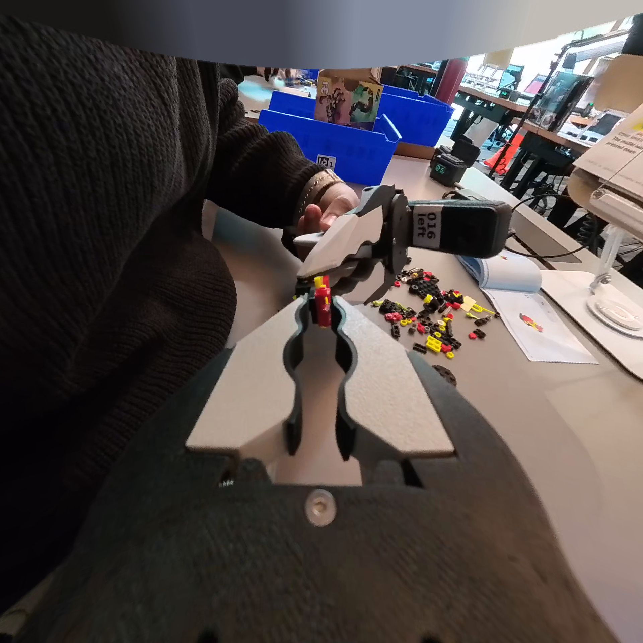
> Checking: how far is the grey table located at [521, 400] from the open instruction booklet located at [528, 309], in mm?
174 mm.
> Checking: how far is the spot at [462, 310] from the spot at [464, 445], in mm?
346 mm.
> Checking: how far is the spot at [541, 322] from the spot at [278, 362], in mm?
431 mm.
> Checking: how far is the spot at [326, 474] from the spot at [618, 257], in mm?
2650 mm.
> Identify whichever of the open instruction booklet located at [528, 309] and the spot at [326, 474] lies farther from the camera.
The open instruction booklet located at [528, 309].
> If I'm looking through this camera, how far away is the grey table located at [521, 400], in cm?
28.3 cm.
